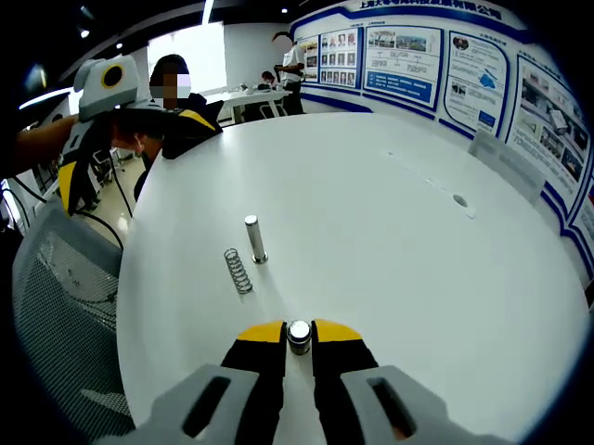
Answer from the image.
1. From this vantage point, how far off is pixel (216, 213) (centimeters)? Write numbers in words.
Twenty-seven centimetres.
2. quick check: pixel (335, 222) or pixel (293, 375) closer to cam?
Pixel (293, 375).
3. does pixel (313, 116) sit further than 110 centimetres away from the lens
No.
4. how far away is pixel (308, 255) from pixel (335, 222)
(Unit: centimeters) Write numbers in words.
Six centimetres.
